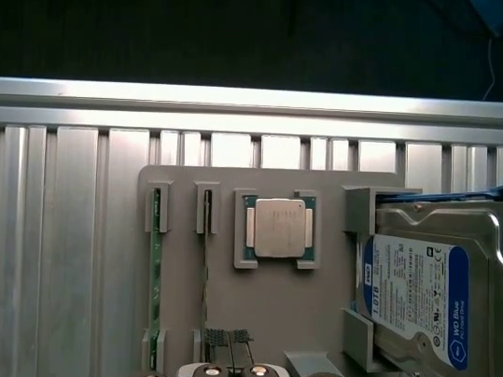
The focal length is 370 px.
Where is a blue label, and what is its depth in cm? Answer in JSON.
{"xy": [458, 258], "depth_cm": 17.4}
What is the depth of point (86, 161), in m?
0.284
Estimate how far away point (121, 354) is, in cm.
28.0
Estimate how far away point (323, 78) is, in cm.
114.5
